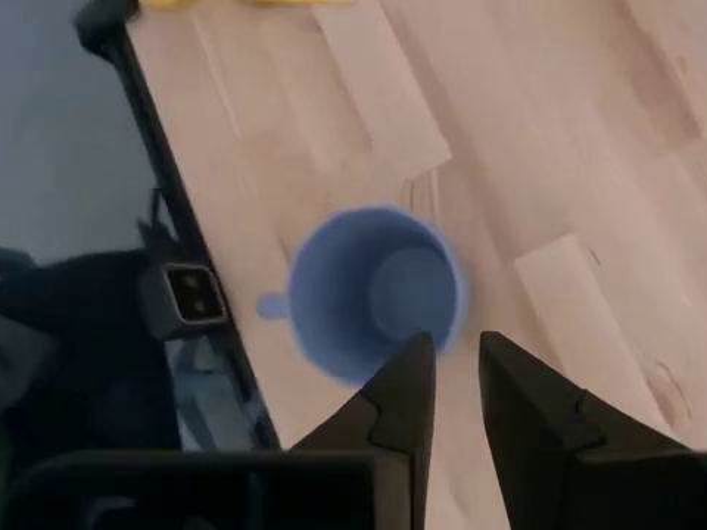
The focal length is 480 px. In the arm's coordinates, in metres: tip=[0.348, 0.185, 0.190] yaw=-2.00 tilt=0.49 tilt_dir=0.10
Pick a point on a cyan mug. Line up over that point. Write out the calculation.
Cyan mug: at (377, 289)
Spot straight below the gripper: (519, 317)
Offset right in the image ≈ -0.093 m
Offset up in the image ≈ 0.018 m
Image right, in the arm's axes = (cos(yaw), sin(yaw)) = (cos(-2.00), sin(-2.00)) = (-0.416, -0.909)
Image up, in the arm's axes = (-sin(yaw), cos(yaw)) = (0.909, -0.416)
Move = offset right × image right + offset up × image up = -0.093 × (-0.416, -0.909) + 0.018 × (0.909, -0.416) = (0.055, 0.077) m
New position = tip + move = (0.348, 0.185) + (0.055, 0.077) = (0.403, 0.262) m
Length of the move = √(0.055² + 0.077²) = 0.095 m
Already lined up (within 0.02 m)? 0.095 ≥ 0.02, so no
